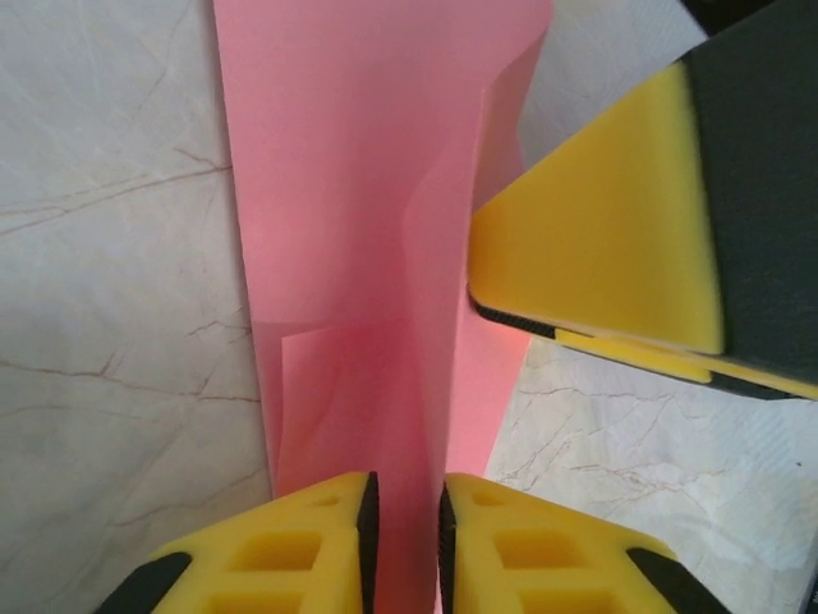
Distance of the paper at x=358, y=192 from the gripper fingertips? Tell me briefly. Measured from the fingertips, the paper at x=358, y=192 is 6.3 cm away.
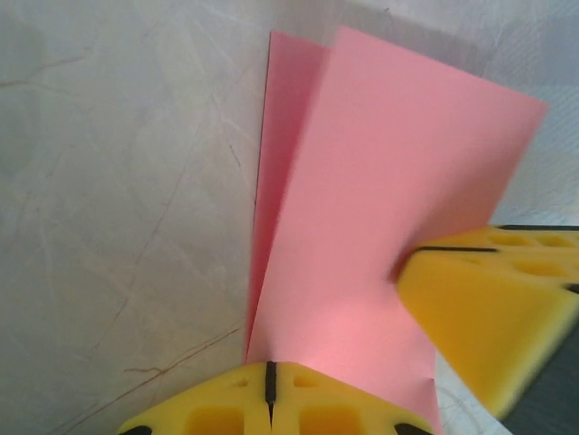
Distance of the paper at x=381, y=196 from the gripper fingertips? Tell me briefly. Measured from the fingertips, the paper at x=381, y=196 is 5.5 cm away.
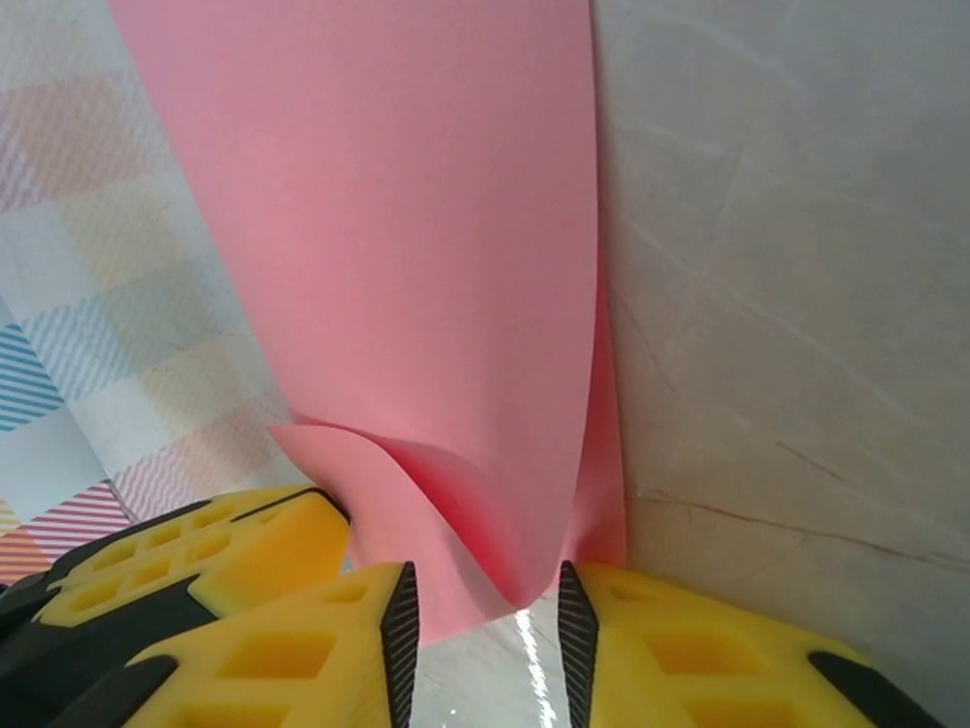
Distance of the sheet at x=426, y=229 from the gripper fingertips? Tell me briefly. Measured from the fingertips, the sheet at x=426, y=229 is 5.6 cm away.
